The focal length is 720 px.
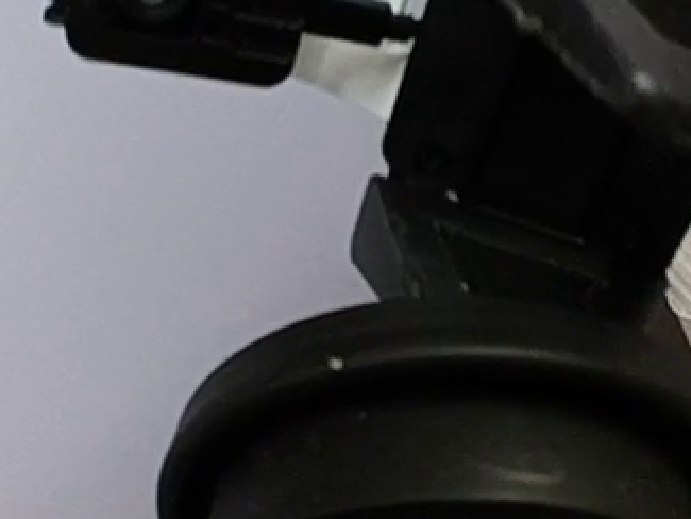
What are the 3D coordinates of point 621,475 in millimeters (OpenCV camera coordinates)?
(29, 24, 71)

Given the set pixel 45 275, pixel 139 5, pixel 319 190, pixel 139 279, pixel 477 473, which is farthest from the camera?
pixel 319 190

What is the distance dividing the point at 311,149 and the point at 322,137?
23 millimetres

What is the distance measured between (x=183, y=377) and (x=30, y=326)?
0.526 ft

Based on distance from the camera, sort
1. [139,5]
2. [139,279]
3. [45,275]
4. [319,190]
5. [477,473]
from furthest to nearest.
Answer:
[319,190], [139,279], [45,275], [139,5], [477,473]

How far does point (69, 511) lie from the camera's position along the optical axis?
60.0 centimetres

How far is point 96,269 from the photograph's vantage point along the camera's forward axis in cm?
63.6

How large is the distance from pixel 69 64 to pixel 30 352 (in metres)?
0.26

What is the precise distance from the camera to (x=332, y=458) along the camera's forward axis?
7.6 centimetres

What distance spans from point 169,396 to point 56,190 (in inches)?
8.68

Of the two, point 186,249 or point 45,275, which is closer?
point 45,275

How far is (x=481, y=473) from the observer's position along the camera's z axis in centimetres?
6.9

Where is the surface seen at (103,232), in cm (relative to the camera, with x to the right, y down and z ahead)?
(-22.6, -2.2, 64.2)

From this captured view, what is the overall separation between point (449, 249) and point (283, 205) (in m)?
0.64

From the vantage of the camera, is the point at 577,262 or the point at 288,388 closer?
the point at 288,388

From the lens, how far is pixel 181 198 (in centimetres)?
69.4

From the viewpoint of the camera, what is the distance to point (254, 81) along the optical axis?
0.15 meters

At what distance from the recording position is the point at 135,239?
66.2 cm

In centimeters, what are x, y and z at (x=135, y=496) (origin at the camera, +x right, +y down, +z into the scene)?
(-20.4, 22.6, 64.3)

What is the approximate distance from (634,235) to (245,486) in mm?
100

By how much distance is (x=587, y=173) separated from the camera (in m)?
0.14

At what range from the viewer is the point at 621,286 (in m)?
0.14

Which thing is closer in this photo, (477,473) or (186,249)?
(477,473)
